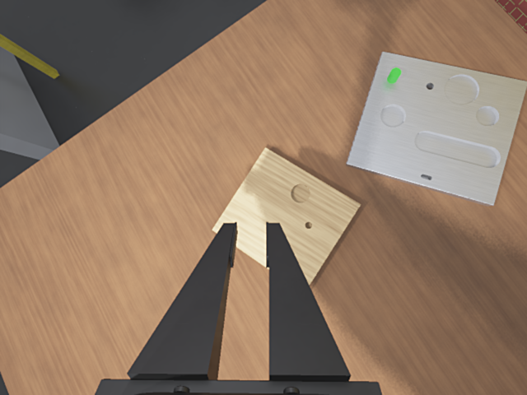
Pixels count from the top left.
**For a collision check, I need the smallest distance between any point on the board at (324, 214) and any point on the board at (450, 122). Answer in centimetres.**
3.2 cm

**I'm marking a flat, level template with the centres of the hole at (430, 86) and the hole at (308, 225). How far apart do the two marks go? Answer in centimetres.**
20.7 cm

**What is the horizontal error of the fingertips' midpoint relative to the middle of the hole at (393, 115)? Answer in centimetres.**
18.3 cm

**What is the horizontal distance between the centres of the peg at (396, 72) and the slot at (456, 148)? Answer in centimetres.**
10.5 cm

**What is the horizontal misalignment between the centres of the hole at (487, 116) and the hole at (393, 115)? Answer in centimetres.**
9.6 cm

